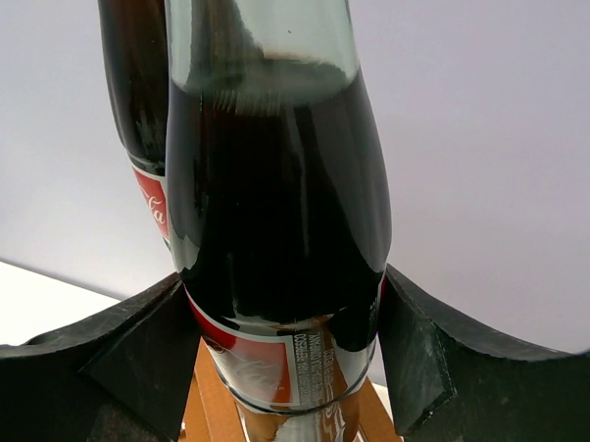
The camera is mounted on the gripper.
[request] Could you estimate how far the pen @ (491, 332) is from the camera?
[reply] I can't spot any pen.
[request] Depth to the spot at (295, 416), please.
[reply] ~13.7cm
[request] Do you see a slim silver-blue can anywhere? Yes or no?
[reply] No
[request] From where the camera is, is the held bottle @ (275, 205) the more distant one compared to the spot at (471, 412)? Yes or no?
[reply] Yes
